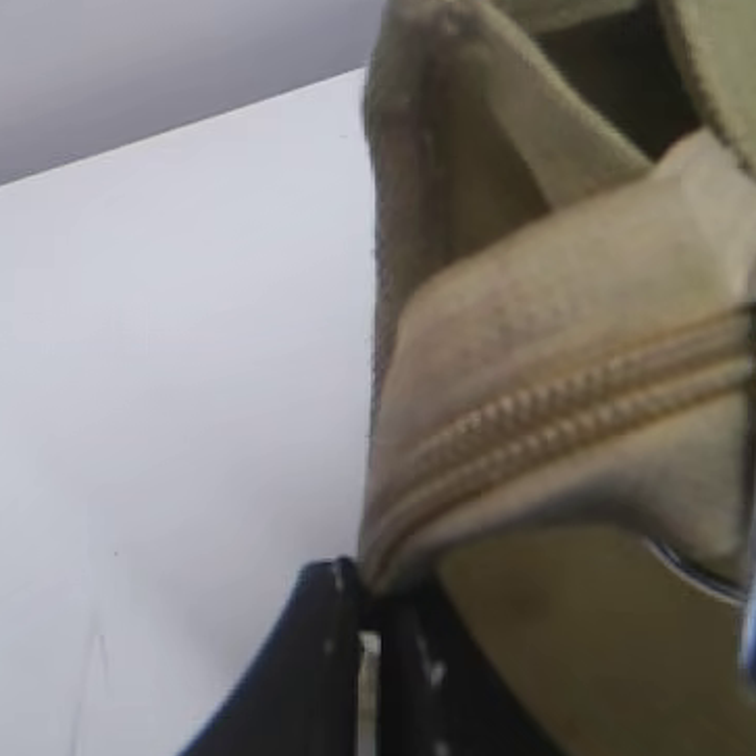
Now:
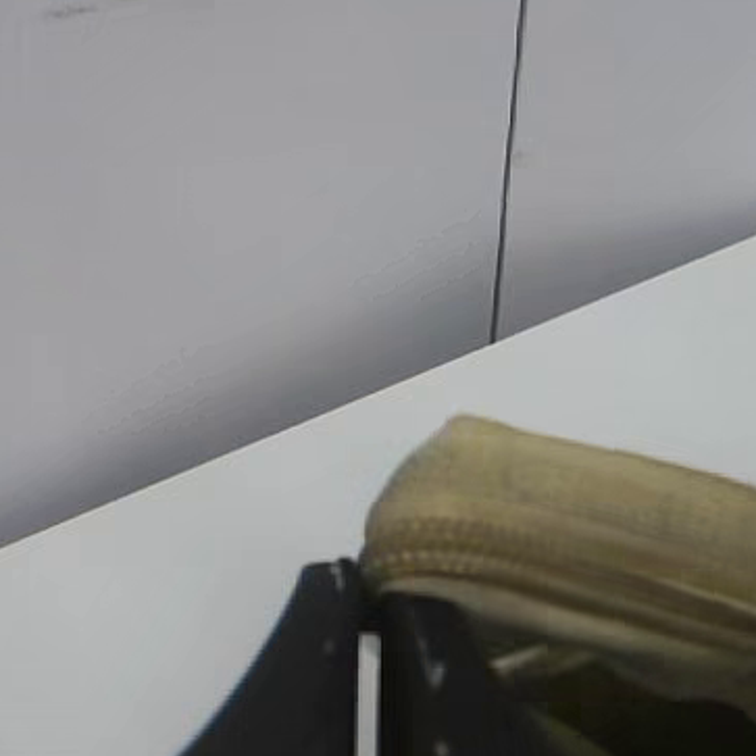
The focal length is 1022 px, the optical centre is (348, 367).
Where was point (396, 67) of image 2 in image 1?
out of view
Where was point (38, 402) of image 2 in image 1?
out of view
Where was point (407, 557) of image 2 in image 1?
moved
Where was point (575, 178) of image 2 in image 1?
out of view
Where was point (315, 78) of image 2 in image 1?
out of view
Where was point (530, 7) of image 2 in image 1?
out of view
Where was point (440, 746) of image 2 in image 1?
on the gripper
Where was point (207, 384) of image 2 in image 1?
[83, 64]
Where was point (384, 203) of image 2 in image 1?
out of view
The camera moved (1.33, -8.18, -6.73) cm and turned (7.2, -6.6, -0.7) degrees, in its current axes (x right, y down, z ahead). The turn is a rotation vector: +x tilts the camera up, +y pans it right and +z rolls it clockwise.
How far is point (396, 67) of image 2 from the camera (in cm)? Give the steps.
Match in image 1: out of view, so can't triangulate
Depth ≈ 49.0 cm
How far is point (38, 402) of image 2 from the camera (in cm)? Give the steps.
Match in image 1: out of view, so can't triangulate
Depth ≈ 47.3 cm
